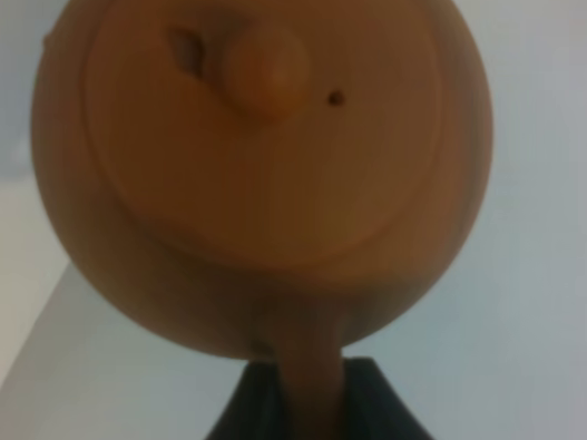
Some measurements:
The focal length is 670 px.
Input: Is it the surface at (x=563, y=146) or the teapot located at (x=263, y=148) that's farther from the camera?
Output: surface at (x=563, y=146)
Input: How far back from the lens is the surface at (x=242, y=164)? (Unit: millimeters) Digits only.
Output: 136
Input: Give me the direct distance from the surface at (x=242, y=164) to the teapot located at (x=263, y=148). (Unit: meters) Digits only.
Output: 0.005
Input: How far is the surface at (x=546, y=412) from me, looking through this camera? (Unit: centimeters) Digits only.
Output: 36.0
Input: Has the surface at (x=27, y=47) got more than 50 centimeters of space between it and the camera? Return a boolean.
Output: False
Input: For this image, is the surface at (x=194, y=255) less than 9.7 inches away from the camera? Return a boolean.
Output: True
